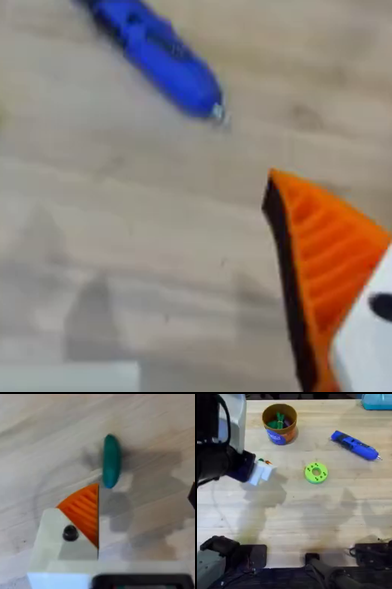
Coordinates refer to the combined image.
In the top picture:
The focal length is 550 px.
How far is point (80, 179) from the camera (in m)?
0.520
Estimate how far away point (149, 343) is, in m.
0.476
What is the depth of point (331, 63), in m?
0.575
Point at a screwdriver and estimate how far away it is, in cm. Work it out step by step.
Position in the image: (141, 40)
Edge pixels: (128, 59), (167, 22)
Apparent size = √((167 − 128)² + (59 − 22)²) = 54 px
Actual size ≈ 5.3 cm
Depth = focal length × actual size / apparent size = 550 × 5.3 / 54 = 54.0 cm
